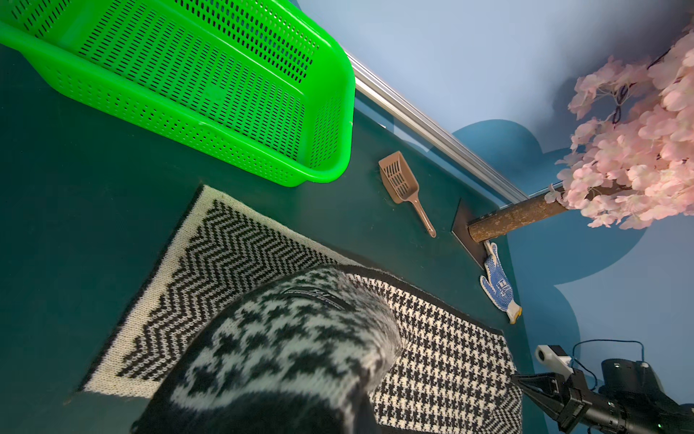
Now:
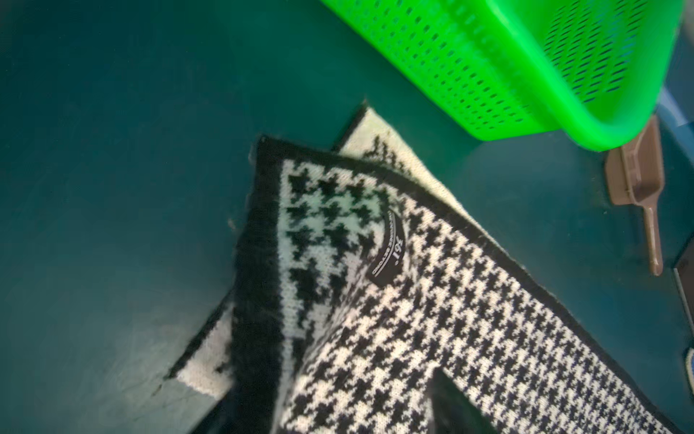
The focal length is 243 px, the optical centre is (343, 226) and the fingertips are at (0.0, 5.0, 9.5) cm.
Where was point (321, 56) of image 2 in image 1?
[166, 161]
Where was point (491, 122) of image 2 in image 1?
[283, 177]
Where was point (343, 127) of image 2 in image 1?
[190, 200]
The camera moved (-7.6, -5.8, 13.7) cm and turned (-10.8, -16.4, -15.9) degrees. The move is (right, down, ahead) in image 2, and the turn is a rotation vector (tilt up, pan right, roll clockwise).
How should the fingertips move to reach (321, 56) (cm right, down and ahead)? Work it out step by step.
Match in image 1: (166, 161)
Lens distortion: small
Without the rotation = (166, 161) rotated by (10.8, 16.4, 15.9) degrees = (274, 87)
Parallax in x = 274 - 321 = -47 px
Pixels from centre = 274 - 343 = -69 px
Depth = (focal length · move right - pixels from centre · move ahead) / parallax = (243 · (-7.6) - (-69) · 13.7) / (-47) = (-1846.8 - (-945.3)) / (-47) = -901.5 / (-47) = 19.2 cm
Right of the camera ≈ -1.7 cm
Down from the camera ≈ -12.6 cm
Offset = (right, down, depth) - fingertips = (-1.7, -12.6, 19.2) - (0.0, 5.0, 9.5) = (-1.7, -17.6, 9.7) cm
Would closing now pinch that exact spot? no
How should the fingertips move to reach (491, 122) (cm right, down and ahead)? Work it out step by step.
Match in image 1: (283, 177)
Lens distortion: small
Without the rotation = (283, 177) rotated by (10.8, 16.4, 15.9) degrees = (374, 123)
Parallax in x = 374 - 491 = -117 px
Pixels from centre = 374 - 343 = 31 px
Depth = (focal length · move right - pixels from centre · move ahead) / parallax = (243 · (-7.6) - 31 · 13.7) / (-117) = (-1846.8 - 424.7) / (-117) = -2271.5 / (-117) = 19.4 cm
Right of the camera ≈ 11.8 cm
Down from the camera ≈ -7.9 cm
Offset = (right, down, depth) - fingertips = (11.8, -7.9, 19.4) - (0.0, 5.0, 9.5) = (11.8, -12.9, 9.9) cm
Would closing now pinch that exact spot? no
